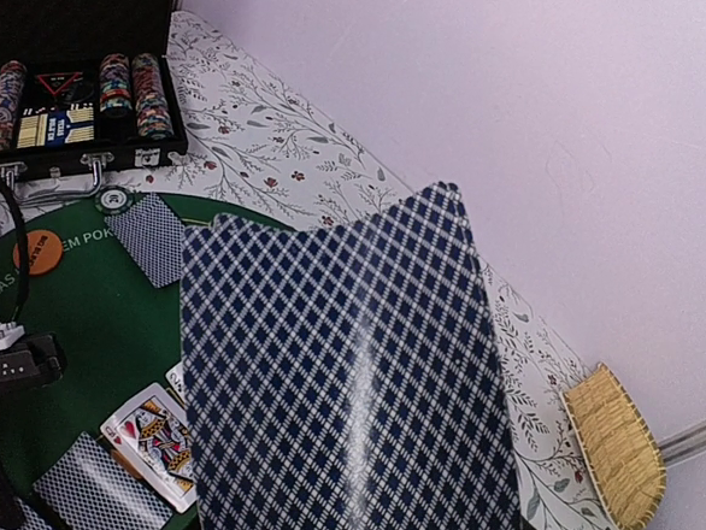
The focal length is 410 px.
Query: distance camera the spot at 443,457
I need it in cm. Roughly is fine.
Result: 7cm
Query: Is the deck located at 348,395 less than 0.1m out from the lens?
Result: yes
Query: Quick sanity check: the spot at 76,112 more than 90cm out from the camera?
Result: no
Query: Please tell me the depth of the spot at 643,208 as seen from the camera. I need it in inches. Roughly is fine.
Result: 15in
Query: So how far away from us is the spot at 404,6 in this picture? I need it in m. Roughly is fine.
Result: 0.45m
